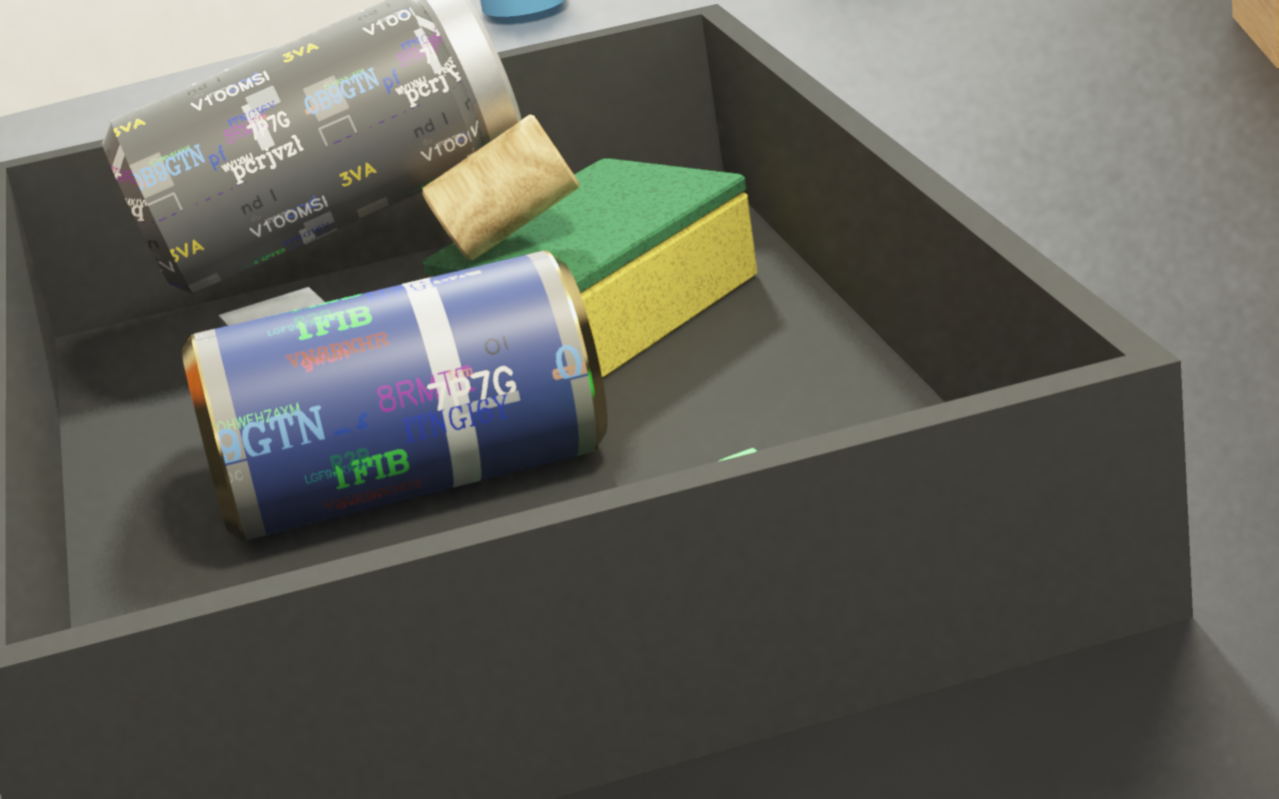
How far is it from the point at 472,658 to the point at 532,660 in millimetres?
15

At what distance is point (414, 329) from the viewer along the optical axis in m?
0.666

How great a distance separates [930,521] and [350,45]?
0.305 metres

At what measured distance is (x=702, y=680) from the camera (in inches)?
21.44

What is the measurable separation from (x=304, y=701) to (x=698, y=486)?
106mm

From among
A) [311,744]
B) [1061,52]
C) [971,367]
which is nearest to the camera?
[311,744]

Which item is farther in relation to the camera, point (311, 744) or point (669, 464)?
point (669, 464)

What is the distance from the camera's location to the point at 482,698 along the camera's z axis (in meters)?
0.530

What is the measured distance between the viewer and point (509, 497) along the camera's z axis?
0.689 metres

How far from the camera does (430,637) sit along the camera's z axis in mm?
520

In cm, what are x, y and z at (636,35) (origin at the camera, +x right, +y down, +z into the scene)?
(-0.1, -14.7, 88.6)

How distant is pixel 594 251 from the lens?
75.8 cm

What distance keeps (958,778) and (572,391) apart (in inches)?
7.73

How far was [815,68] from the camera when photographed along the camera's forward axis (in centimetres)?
104.9

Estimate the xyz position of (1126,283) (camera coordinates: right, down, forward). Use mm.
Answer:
(172, -41, 773)

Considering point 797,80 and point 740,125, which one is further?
point 740,125

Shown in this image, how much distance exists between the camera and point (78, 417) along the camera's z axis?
797 millimetres
